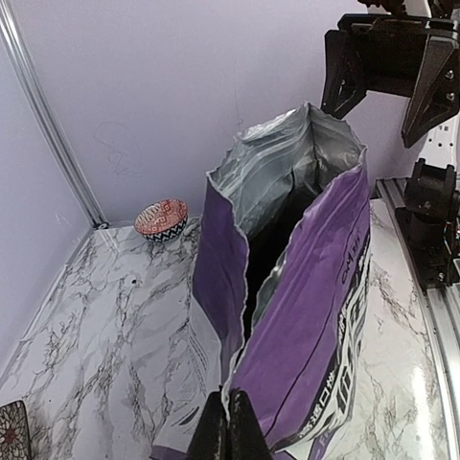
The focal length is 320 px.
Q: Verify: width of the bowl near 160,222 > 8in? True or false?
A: False.
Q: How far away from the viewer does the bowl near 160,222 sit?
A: 669mm.
